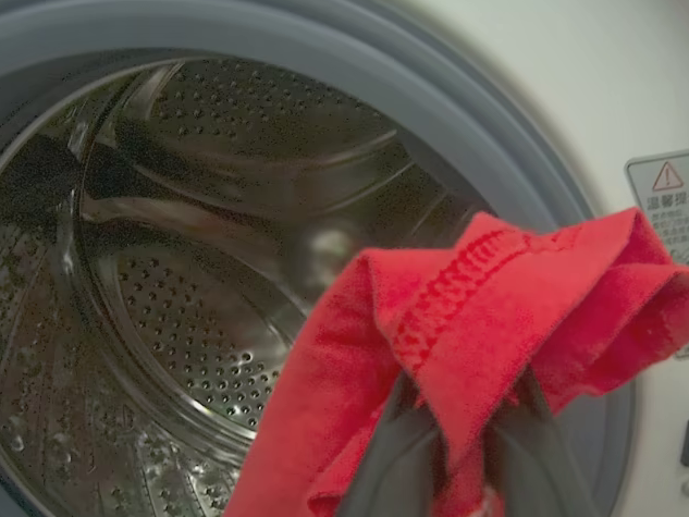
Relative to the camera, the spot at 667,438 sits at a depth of 0.15 m.
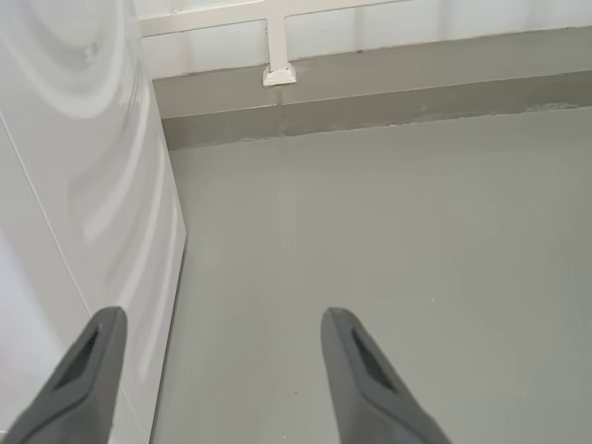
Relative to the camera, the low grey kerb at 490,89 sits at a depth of 0.96 m.
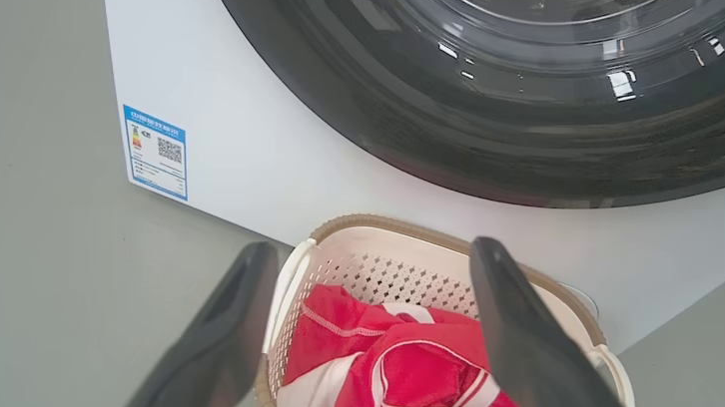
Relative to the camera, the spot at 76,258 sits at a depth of 0.48 m.
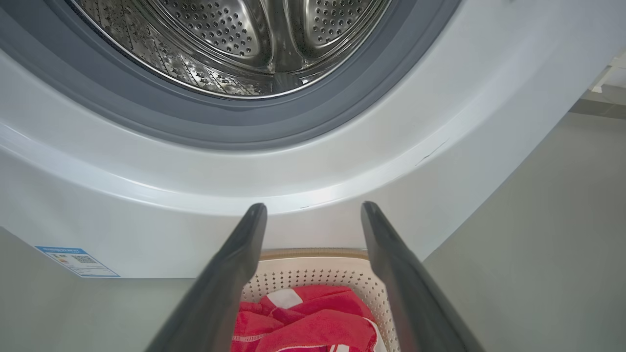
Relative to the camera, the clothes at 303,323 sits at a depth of 0.27 m.
